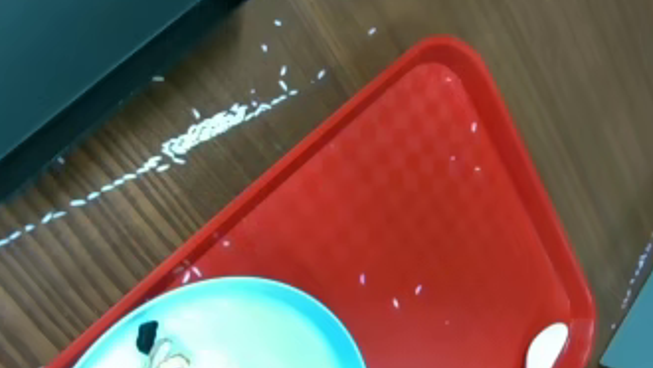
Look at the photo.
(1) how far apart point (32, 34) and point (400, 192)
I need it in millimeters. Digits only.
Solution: 218
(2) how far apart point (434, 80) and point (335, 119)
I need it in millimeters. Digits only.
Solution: 87
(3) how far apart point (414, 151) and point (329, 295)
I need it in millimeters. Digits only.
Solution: 109
